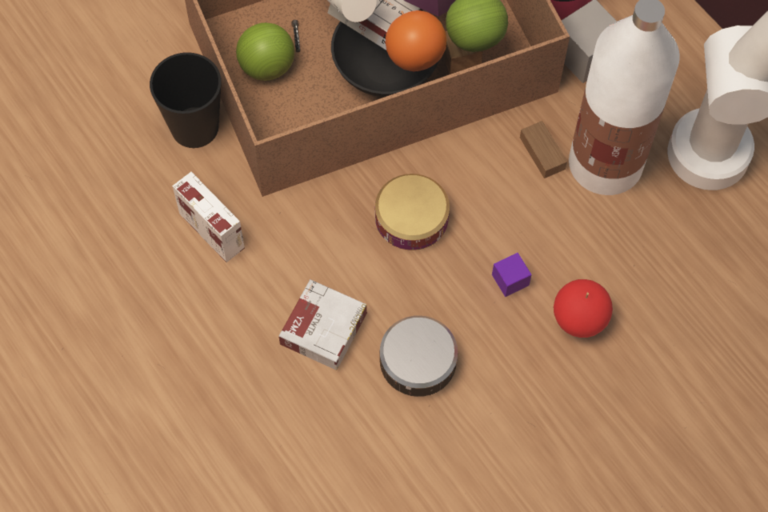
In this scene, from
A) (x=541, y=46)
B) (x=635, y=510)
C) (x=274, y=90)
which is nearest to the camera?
(x=635, y=510)

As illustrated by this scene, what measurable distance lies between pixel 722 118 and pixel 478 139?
30.1 centimetres

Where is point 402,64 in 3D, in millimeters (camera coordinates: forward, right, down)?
(1707, 21, -218)

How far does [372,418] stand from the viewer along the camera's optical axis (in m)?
1.64

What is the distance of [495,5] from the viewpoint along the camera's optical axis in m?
1.71

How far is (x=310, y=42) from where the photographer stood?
183.9 centimetres

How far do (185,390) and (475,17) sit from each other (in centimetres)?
53.0

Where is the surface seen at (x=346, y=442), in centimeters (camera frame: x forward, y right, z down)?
(162.3, -4.0, 20.2)

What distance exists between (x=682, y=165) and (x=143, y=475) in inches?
27.69

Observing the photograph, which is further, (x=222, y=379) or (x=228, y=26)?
(x=228, y=26)

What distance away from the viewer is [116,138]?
70.18 inches

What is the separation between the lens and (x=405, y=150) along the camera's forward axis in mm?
1778

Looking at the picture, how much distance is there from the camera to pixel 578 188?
1758mm

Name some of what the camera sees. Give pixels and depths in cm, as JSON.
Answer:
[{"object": "can", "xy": [412, 211], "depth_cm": 170.4}, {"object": "block", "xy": [543, 150], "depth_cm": 175.7}]

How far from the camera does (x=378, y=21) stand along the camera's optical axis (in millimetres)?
1750

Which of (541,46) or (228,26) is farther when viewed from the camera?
(228,26)

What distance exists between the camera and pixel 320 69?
5.979ft

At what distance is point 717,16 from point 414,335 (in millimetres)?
1537
